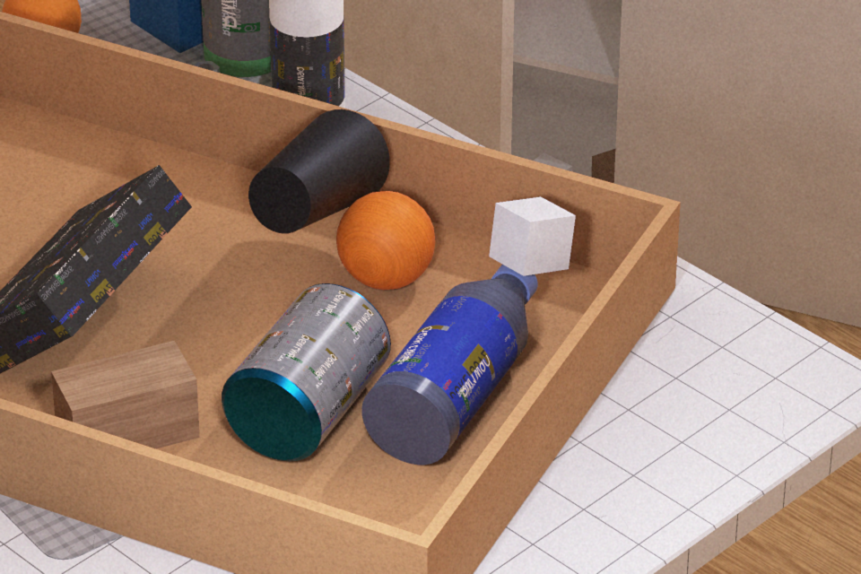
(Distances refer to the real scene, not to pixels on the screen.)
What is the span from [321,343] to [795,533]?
4.172 ft

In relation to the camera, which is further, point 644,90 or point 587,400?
point 644,90

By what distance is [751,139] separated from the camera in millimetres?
3595

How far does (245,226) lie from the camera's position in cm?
246.7

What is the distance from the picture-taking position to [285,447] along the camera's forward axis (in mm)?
2244

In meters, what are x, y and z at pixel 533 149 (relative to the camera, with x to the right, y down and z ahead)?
(0.118, -0.158, 3.934)

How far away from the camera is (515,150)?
393.3 centimetres

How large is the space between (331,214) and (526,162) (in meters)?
0.144

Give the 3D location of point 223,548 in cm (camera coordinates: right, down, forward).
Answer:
(-13.1, 16.6, 216.8)

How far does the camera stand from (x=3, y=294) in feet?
7.671

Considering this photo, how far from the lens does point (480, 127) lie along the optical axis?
11.557ft

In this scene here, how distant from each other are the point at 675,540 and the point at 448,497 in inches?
5.94

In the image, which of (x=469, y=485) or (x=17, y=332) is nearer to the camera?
(x=469, y=485)

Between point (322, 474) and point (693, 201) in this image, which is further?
point (693, 201)

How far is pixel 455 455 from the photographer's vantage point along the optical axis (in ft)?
7.431

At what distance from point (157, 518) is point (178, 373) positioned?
0.382 feet

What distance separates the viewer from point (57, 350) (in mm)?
2353
